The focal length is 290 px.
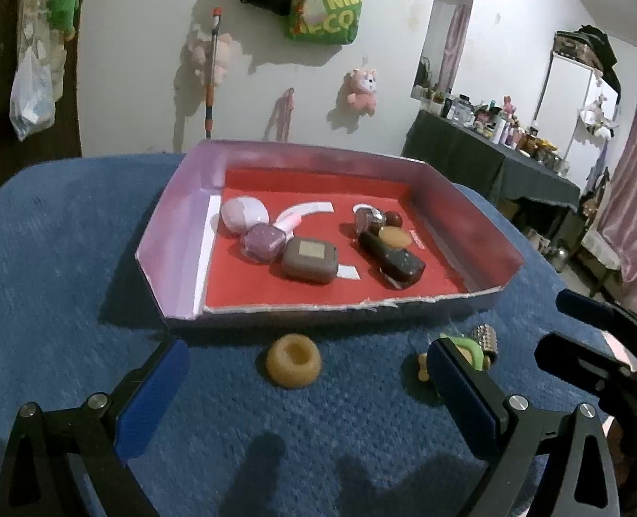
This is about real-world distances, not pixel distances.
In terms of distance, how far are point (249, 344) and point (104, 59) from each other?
1350mm

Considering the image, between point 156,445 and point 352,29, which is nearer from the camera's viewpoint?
point 156,445

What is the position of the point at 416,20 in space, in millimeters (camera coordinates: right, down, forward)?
(491, -1145, 989)

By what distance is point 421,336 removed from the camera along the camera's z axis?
0.210m

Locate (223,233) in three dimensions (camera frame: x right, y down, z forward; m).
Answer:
(-0.088, -0.024, 0.259)

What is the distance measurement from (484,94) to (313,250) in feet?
5.972

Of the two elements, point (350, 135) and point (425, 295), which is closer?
point (425, 295)

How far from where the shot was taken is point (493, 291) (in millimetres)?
212

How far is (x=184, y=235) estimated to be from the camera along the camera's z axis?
238 mm

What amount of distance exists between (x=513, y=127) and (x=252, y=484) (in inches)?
76.62

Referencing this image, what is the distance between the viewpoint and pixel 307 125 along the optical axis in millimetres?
1246

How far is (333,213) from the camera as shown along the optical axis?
321 mm

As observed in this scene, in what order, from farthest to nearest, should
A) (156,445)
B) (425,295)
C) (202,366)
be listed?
1. (425,295)
2. (202,366)
3. (156,445)

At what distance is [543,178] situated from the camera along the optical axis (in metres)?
1.092

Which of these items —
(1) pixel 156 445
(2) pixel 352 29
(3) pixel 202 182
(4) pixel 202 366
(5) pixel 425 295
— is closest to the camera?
(1) pixel 156 445

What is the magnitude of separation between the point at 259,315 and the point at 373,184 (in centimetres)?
25.3

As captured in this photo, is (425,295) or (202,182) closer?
(425,295)

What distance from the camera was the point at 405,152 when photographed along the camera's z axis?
1492 mm

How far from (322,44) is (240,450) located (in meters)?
1.354

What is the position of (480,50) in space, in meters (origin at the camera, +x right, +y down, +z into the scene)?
(0.959, -1.202, 1.162)

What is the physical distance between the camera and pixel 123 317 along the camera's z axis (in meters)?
0.167

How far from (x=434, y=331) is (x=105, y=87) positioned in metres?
1.416

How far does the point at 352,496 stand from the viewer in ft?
0.375
